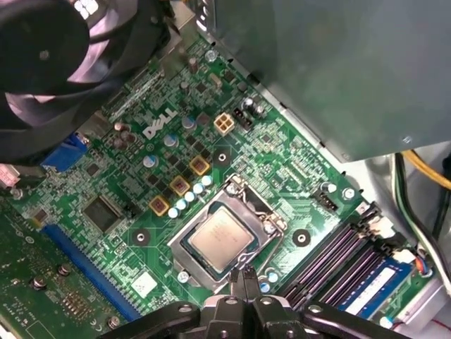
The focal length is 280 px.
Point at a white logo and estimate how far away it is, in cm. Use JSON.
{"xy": [157, 125], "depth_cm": 19.0}
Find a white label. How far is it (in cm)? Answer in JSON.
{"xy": [144, 284], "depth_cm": 18.2}
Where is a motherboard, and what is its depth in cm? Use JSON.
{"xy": [196, 183], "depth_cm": 18.6}
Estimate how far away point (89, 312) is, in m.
0.149
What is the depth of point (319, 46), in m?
0.122
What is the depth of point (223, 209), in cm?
18.1
